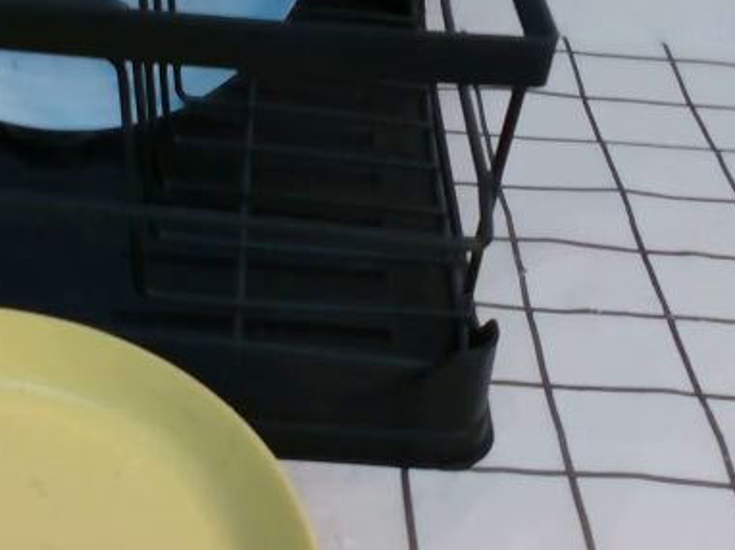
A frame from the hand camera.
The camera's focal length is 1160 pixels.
the surface at (541, 24) depth from viewpoint: 11.0 inches
the surface at (56, 447) z-depth: 12.2 inches
the surface at (466, 441) to the surface at (541, 24) straight line: 5.1 inches
the surface at (158, 549)-the surface at (437, 474) closer to camera: The surface at (158, 549)
